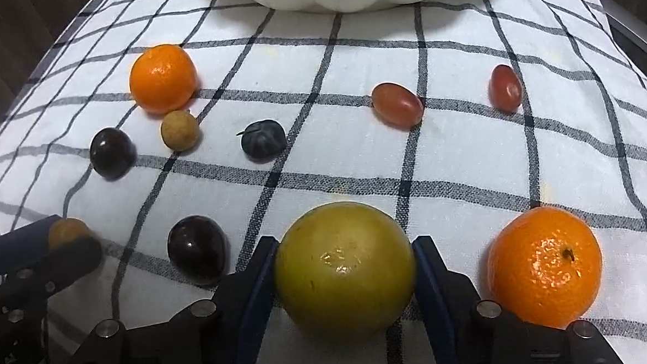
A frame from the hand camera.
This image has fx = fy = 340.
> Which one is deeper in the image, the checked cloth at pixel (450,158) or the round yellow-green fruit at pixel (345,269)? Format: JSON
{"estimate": "checked cloth"}
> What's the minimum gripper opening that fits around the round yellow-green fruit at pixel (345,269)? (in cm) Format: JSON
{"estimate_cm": 4}
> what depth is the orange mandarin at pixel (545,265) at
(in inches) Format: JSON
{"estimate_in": 4}
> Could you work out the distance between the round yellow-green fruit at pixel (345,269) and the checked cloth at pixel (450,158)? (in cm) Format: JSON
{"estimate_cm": 9}
